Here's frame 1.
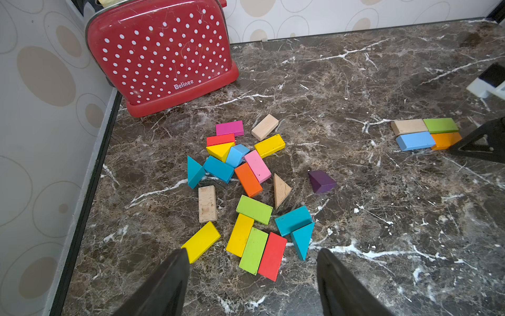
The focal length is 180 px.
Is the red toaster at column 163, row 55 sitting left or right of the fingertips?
Looks like left.
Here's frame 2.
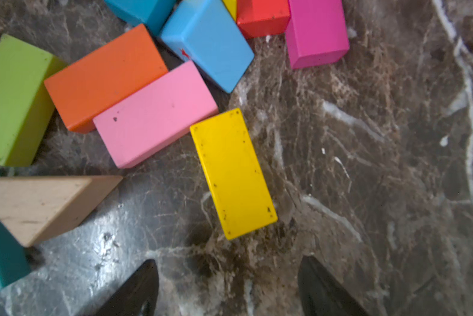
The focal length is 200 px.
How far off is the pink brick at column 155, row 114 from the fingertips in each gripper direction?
Travel 4.0 cm left, 5.7 cm up and 4.0 cm forward.
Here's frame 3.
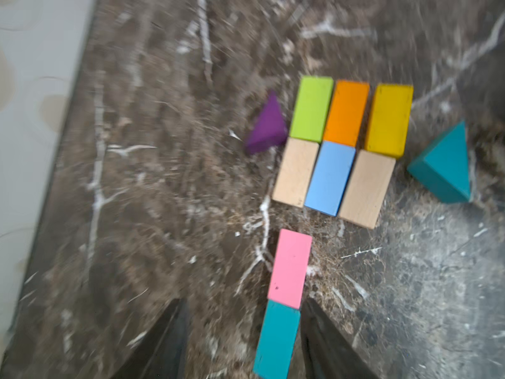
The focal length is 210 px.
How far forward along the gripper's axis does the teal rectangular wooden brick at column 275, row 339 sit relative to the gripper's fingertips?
Something like 4.8 cm.
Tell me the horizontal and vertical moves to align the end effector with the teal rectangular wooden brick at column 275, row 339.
2.9 cm right and 10.6 cm down in the tool frame.
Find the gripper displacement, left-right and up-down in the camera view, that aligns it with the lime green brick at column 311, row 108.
About 6.7 cm right and 6.1 cm up.
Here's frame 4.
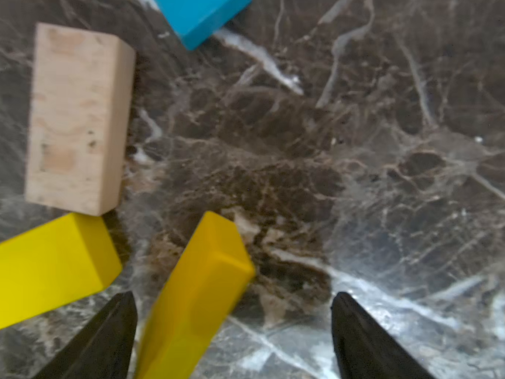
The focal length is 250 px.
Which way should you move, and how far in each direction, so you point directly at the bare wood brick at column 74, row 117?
Approximately 5.4 cm left and 6.3 cm up.
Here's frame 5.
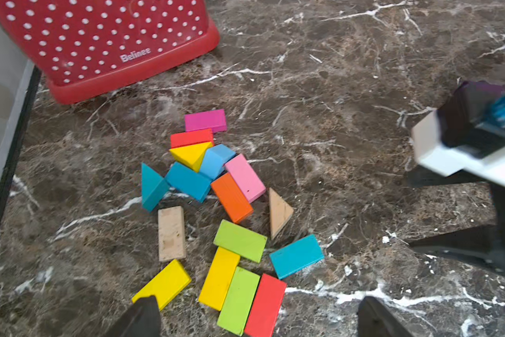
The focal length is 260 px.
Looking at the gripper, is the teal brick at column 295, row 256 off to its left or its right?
Looks like right.
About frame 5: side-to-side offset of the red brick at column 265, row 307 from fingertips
Probably 1.2 cm right.
